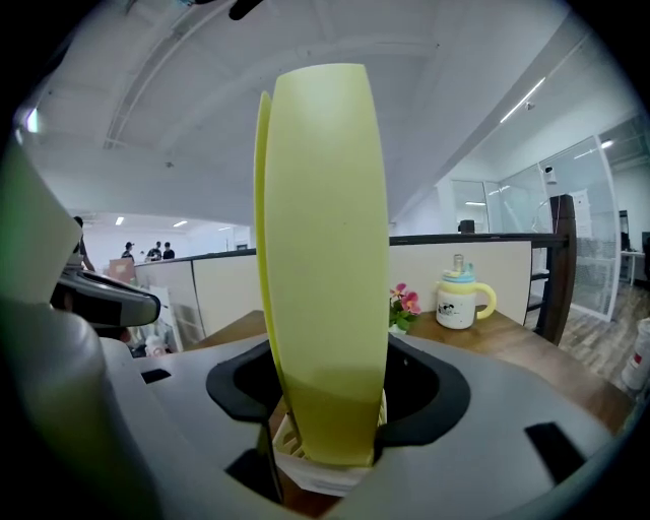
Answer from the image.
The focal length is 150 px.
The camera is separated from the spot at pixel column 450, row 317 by 14.1in.
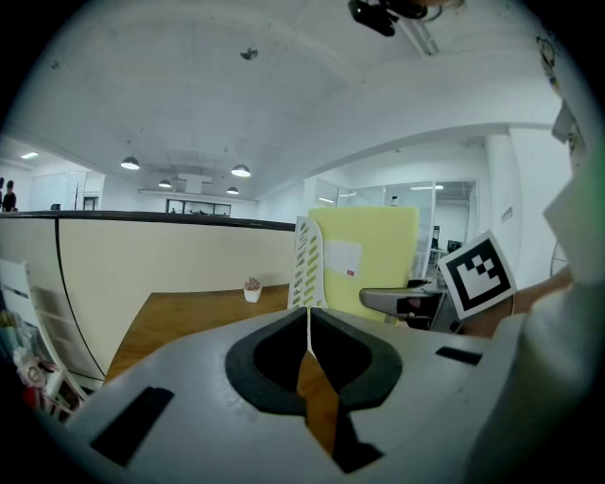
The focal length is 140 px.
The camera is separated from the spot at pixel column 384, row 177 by 130.7in.
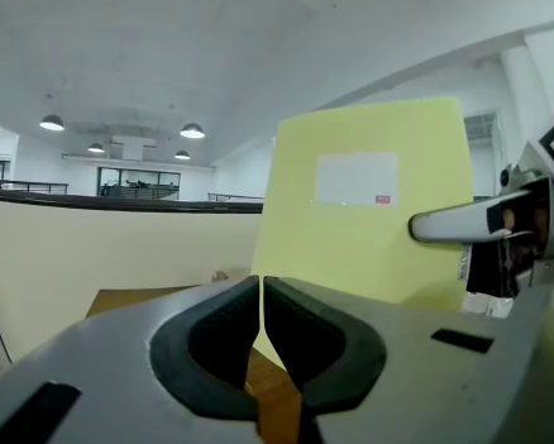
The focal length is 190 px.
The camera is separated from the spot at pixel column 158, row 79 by 102.3in.
